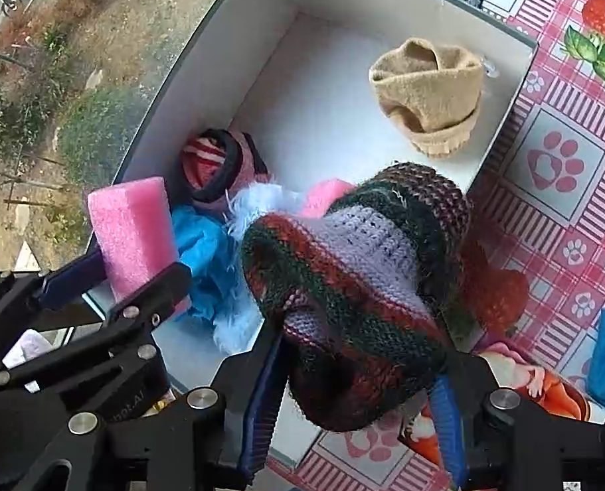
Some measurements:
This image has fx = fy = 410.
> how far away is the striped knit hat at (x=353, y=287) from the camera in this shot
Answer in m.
0.089 m.
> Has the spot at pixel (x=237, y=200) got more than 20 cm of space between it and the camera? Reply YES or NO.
YES.
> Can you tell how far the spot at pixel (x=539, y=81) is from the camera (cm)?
25.6 cm.
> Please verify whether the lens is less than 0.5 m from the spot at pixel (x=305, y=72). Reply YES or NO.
YES.
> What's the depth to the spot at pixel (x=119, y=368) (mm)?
126 mm.
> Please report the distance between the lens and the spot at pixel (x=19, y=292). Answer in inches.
6.5 in.
